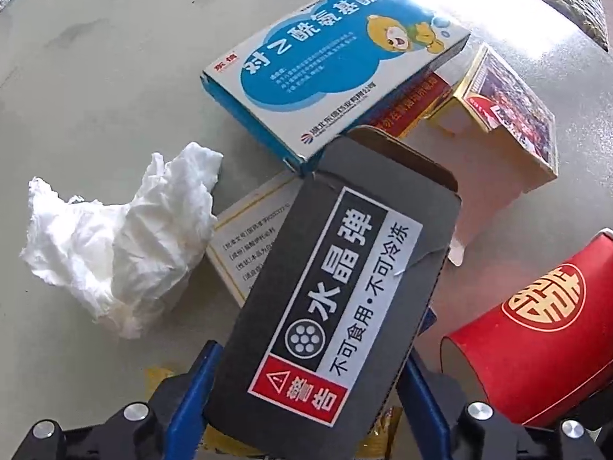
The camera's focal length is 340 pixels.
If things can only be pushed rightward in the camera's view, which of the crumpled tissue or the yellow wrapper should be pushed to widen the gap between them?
The yellow wrapper.

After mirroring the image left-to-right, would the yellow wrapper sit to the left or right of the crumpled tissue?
Left.

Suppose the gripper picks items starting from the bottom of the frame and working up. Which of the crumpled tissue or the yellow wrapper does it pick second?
The crumpled tissue.

